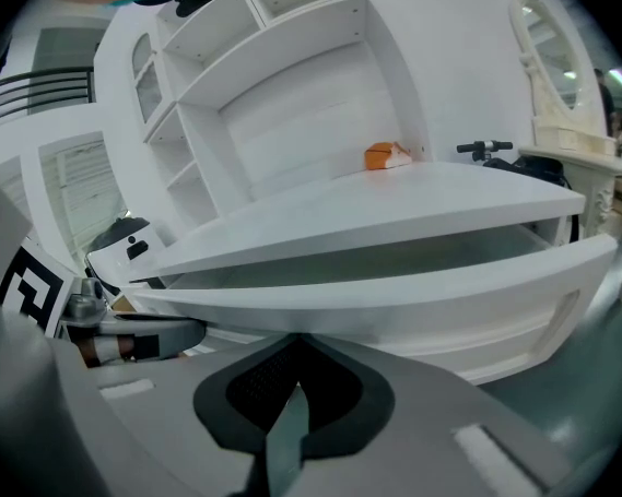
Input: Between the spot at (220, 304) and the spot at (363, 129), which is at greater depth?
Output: the spot at (363, 129)
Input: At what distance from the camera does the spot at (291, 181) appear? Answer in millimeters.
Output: 662 millimetres
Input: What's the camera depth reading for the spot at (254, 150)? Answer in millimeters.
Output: 640 millimetres
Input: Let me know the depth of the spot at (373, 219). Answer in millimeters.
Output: 107 millimetres
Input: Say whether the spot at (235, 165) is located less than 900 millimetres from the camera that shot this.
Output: yes
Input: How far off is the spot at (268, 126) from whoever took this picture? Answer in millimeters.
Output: 581 millimetres
